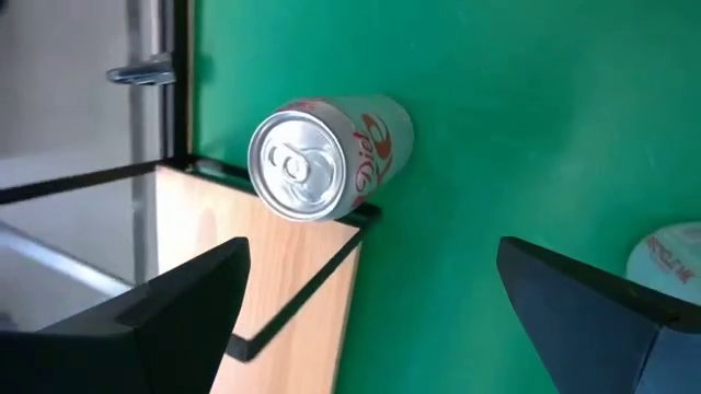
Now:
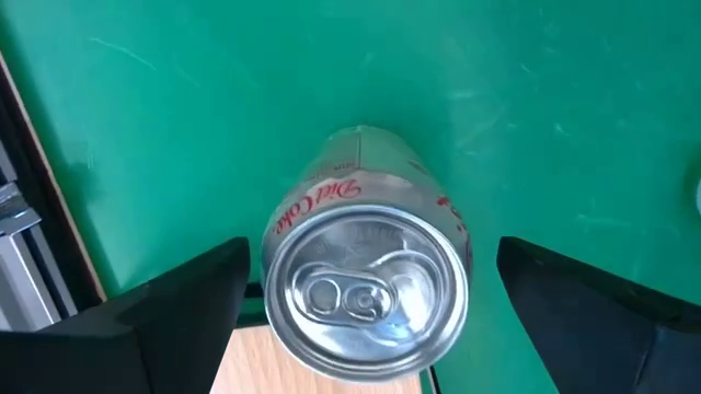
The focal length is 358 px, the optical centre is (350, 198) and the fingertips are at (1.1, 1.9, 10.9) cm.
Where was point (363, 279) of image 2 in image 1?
[297, 155]
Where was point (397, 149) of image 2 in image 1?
[375, 110]
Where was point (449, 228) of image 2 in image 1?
[352, 149]
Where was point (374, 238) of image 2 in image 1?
[313, 138]
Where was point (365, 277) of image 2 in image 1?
[298, 155]
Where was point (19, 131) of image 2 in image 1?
[184, 20]
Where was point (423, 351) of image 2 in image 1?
[316, 214]
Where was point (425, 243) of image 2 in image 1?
[335, 151]
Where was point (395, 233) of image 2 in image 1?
[323, 139]
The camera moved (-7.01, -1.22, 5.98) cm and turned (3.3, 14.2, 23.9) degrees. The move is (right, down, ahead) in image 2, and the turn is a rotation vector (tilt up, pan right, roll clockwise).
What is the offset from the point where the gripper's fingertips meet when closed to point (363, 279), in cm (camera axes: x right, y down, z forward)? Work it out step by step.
Match in image 1: (297, 155)
Lens distortion: small
With the camera's turn undone = (297, 155) rotated by (-3.3, -14.2, -23.9) degrees = (194, 219)
Parallax in x = 194 - 363 = -169 px
Pixels from centre = 194 - 350 = -156 px
Depth = (focal length * move right - pixels from centre * move ahead) / parallax = (358 * (-7.01) - (-156) * 5.98) / (-169) = (-2509.58 - (-932.88)) / (-169) = -1576.7 / (-169) = 9.3 cm
Right of the camera = (x - centre x) * depth / focal length = (363 - 350) * 9.3 / 358 = 0.3 cm
Down from the camera = (y - centre y) * depth / focal length = (279 - 198) * 9.3 / 358 = 2.1 cm
From the fingertips = (right, down, depth) - fingertips = (0.3, 2.1, 9.3) - (1.1, 1.9, 10.9) = (-0.8, 0.2, -1.6) cm
Is that point where the fingertips would close? yes
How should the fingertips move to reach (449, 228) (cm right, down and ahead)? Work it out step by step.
Match in image 1: (352, 149)
Lens distortion: small
With the camera's turn undone = (352, 149) rotated by (-3.3, -14.2, -23.9) degrees = (248, 190)
Parallax in x = 248 - 449 = -201 px
Pixels from centre = 248 - 350 = -102 px
Depth = (focal length * move right - pixels from centre * move ahead) / parallax = (358 * (-7.01) - (-102) * 5.98) / (-201) = (-2509.58 - (-609.96)) / (-201) = -1899.62 / (-201) = 9.5 cm
Right of the camera = (x - centre x) * depth / focal length = (449 - 350) * 9.5 / 358 = 2.6 cm
Down from the camera = (y - centre y) * depth / focal length = (228 - 198) * 9.5 / 358 = 0.8 cm
From the fingertips = (right, down, depth) - fingertips = (2.6, 0.8, 9.5) - (1.1, 1.9, 10.9) = (1.5, -1.1, -1.4) cm
Is that point where the fingertips would close? maybe
